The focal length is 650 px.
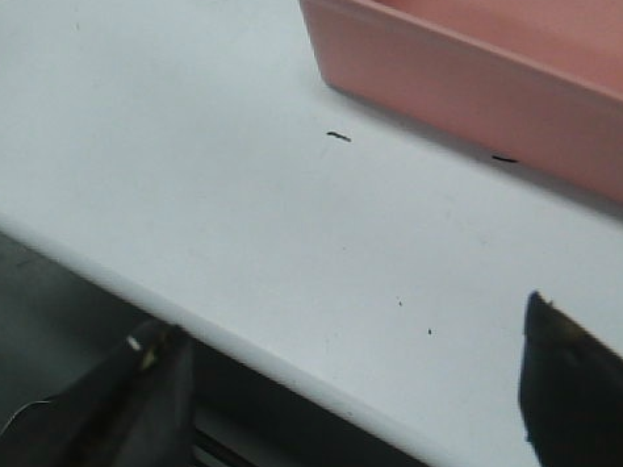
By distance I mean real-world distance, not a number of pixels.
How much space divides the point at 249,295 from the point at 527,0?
0.842 ft

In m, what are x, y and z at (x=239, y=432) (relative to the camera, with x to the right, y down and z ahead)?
(-0.114, 0.318, 1.081)

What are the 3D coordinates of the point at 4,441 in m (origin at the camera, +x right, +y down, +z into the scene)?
(-0.036, 0.024, 0.080)

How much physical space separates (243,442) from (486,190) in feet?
2.69

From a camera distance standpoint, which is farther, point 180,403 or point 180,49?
point 180,49

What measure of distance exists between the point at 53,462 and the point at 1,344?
1.23m

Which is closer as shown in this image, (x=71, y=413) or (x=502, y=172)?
(x=71, y=413)

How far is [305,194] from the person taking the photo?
0.37 m

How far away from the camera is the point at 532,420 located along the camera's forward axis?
110 mm

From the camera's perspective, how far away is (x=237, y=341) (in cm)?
34.6

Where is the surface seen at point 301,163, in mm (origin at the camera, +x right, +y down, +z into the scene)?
(-6, -41, 380)

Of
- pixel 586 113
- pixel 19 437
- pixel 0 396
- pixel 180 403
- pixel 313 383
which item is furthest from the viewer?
pixel 0 396

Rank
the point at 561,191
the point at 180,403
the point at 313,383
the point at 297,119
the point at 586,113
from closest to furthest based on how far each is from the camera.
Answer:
the point at 180,403 < the point at 586,113 < the point at 313,383 < the point at 561,191 < the point at 297,119

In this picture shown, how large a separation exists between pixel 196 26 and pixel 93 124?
92 millimetres

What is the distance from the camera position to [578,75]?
1.257 feet

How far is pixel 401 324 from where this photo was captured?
34.3 centimetres

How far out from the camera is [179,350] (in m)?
0.11

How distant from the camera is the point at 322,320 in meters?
0.35

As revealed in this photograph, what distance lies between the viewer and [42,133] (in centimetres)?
39.9

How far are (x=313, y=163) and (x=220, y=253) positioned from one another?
0.07m

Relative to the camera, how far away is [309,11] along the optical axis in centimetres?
32.3

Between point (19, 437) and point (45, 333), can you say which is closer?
point (19, 437)

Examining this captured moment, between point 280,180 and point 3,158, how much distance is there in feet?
0.55
